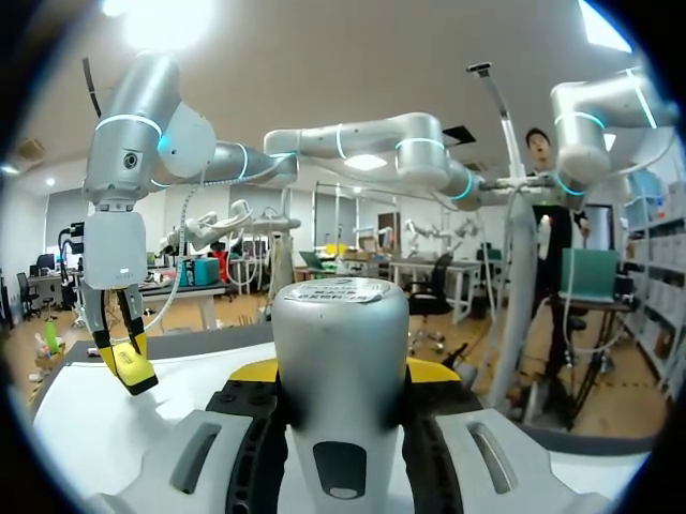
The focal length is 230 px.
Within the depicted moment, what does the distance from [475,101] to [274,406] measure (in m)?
2.911

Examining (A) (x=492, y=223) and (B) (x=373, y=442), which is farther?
(A) (x=492, y=223)

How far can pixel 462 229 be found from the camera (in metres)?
3.050

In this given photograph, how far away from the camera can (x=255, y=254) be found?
424.4cm

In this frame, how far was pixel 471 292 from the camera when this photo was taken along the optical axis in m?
2.973

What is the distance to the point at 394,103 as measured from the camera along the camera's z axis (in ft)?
6.876

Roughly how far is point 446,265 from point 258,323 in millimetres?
1867

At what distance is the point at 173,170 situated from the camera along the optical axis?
0.222 metres

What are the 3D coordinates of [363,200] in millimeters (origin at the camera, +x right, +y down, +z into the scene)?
(360, -1522, 5216)

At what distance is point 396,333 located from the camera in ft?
0.238

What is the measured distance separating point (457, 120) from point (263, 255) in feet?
13.455

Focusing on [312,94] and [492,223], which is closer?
[312,94]

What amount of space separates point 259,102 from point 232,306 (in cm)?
299.6

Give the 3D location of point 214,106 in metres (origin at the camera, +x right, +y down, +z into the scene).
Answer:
(-1.563, -1.858, 1.819)

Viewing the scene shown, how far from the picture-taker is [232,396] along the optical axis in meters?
0.066

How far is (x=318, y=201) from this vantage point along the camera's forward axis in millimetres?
4963

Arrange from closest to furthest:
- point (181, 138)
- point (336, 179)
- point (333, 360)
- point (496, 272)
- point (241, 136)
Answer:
1. point (333, 360)
2. point (181, 138)
3. point (241, 136)
4. point (496, 272)
5. point (336, 179)

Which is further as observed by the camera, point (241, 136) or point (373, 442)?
point (241, 136)

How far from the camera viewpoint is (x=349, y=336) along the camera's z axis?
0.066m

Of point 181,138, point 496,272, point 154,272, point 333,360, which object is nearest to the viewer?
point 333,360

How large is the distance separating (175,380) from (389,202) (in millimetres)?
5131

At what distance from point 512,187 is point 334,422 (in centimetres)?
82.9

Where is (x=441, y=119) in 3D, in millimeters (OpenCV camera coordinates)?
(1185, -1873, 2300)
